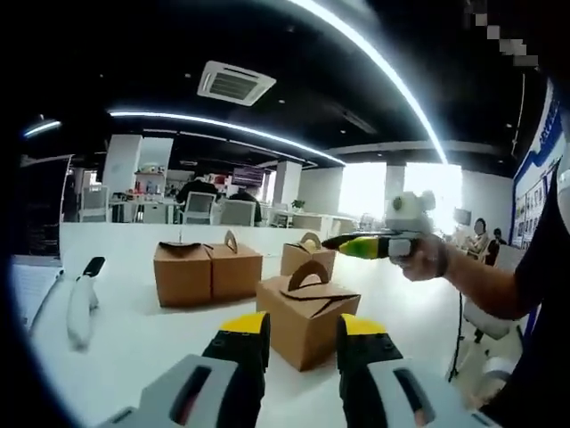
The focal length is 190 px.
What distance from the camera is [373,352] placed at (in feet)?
0.20

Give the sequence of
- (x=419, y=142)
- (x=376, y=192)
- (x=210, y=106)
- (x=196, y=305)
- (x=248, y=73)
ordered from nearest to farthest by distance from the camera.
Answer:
(x=196, y=305) < (x=248, y=73) < (x=210, y=106) < (x=419, y=142) < (x=376, y=192)

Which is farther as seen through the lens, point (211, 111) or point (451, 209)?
point (451, 209)

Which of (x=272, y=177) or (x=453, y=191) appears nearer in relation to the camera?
(x=453, y=191)

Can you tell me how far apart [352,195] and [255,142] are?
307.1cm

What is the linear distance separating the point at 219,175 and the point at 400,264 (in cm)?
598.7

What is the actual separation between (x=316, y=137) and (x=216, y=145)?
2.98 m

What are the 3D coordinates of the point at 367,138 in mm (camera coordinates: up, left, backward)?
(2020, -1506, -3623)

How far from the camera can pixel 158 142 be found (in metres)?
2.82

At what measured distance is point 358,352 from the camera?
6.4 cm

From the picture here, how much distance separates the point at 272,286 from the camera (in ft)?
0.73

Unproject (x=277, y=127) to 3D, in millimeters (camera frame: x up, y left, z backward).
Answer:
(2219, 473, -3610)

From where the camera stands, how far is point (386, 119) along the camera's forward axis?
2647 mm

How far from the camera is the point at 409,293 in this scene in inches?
16.60

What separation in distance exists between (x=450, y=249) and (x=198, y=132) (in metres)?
5.34

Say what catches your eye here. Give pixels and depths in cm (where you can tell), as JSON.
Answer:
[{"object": "white table", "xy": [134, 343]}, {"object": "single box", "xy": [308, 254], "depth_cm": 41.6}]

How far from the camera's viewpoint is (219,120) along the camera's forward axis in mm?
3188

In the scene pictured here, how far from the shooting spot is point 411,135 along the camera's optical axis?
9.677 feet
